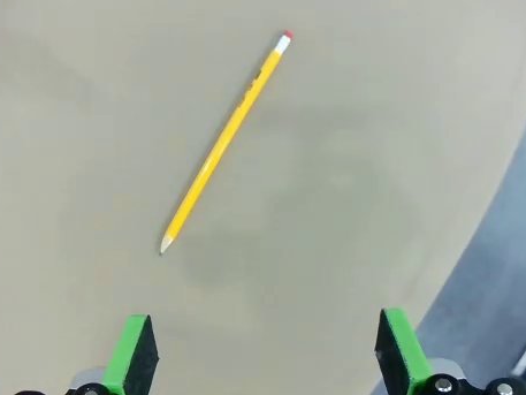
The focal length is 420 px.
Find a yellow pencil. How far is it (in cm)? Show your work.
Pixel: (274, 58)
Opposite edges: (160, 250), (288, 31)
Size in pixels = sqrt((288 - 160)^2 + (250 - 31)^2) = 254 px
True size: about 18.2 cm
Distance from the camera = focal length * true size / size in pixels = 420 * 18.2 / 254 = 30.1 cm
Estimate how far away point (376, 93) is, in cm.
30.2
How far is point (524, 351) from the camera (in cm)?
161.5
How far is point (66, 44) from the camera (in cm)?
25.9
